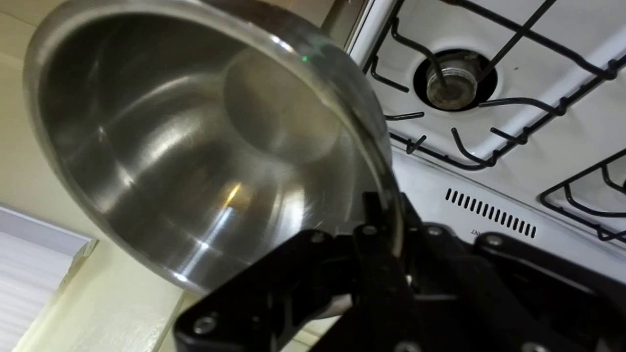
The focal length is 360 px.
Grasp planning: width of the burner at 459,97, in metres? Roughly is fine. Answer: 0.10 m
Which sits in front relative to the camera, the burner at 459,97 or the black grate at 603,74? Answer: the black grate
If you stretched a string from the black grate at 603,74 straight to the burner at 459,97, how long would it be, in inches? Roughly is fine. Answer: 6 in
